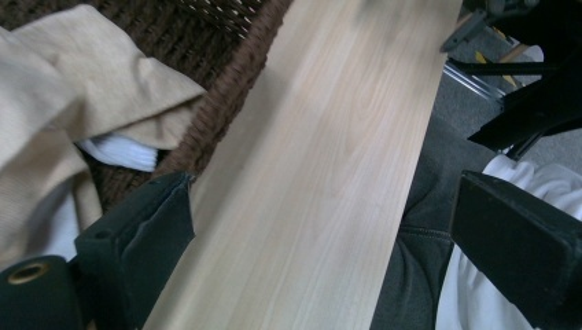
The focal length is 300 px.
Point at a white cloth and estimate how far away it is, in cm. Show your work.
Location: (120, 150)
Endpoints: (113, 166), (121, 136)
Size in the image = sqrt((121 - 113)**2 + (166 - 136)**2) = 31 px
True size ~ 2.0 cm
Distance from the camera = focal length * true size / size in the image = 300 * 2.0 / 31 = 19.4 cm
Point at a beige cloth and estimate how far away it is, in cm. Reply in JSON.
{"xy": [67, 103], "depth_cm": 17.3}
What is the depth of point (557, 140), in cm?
129.9
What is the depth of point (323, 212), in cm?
24.9
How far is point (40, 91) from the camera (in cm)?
16.2
